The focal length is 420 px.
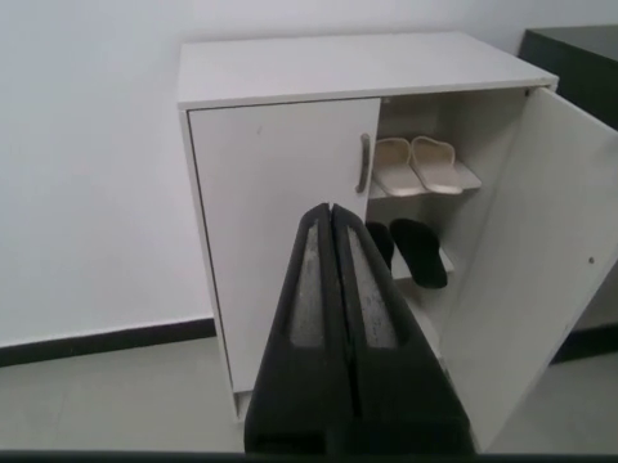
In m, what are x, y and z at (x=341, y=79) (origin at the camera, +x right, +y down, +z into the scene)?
(0.043, -0.200, 0.563)

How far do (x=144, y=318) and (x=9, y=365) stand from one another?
0.377 meters

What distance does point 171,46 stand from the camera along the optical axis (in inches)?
28.56

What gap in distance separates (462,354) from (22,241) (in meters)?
0.974

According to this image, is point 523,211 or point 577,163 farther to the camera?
point 523,211

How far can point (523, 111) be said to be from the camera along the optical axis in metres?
0.656

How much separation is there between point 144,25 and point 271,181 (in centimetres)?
36.8

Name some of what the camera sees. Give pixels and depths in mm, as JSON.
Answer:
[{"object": "closed door", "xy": [277, 220], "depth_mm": 633}, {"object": "metal handle", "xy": [365, 163], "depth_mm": 603}]

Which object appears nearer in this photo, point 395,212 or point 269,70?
point 269,70

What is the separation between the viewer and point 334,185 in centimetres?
62.2

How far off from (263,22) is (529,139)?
47.8 cm

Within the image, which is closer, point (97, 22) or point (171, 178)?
point (97, 22)

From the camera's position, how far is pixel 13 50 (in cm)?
67.8

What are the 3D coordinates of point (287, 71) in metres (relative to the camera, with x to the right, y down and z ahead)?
(-0.029, -0.219, 0.583)

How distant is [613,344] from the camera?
1282 millimetres

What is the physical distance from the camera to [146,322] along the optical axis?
1.104 metres

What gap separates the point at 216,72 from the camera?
1.880 ft

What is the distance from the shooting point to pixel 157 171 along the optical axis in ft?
2.800
